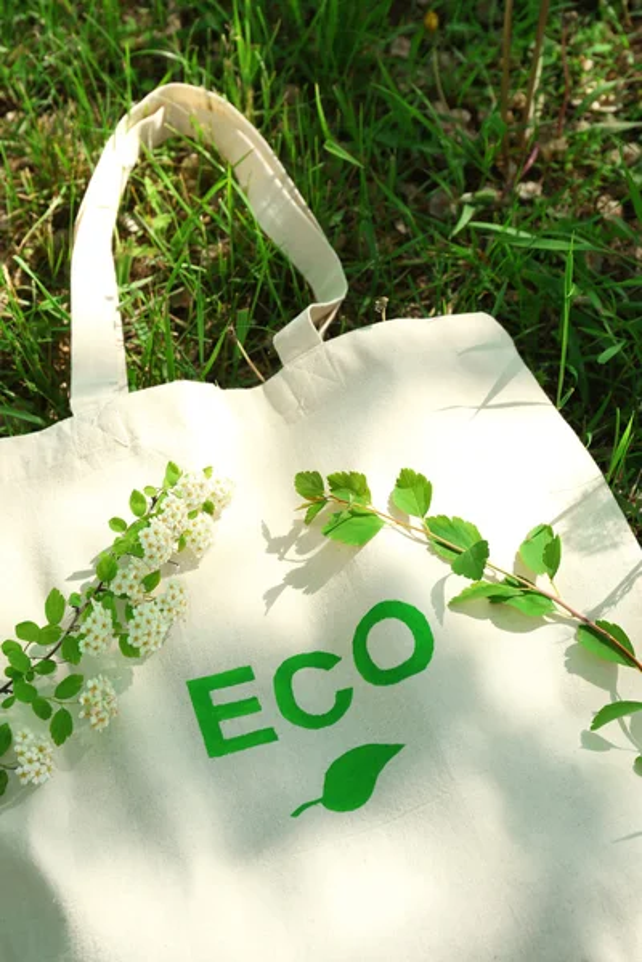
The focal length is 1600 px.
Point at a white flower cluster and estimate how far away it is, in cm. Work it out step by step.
Location: (98, 703)
Edge pixels: (98, 675), (98, 730)
Size in pixels = 730 − 675 = 55 px
Real size ≈ 3.1 cm
Depth = focal length × real size ÷ size in pixels = 1600 × 3.1 ÷ 55 = 90.2 cm
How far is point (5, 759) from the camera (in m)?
0.916
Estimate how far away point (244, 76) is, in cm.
121.7
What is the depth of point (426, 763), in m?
0.895
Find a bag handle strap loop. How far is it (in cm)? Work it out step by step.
Location: (103, 215)
Edge pixels: (71, 408), (267, 145)
Size in pixels = √((267 − 71)² + (408 − 145)²) = 328 px
Real size ≈ 23.0 cm
Depth = focal length × real size ÷ size in pixels = 1600 × 23.0 ÷ 328 = 112.2 cm
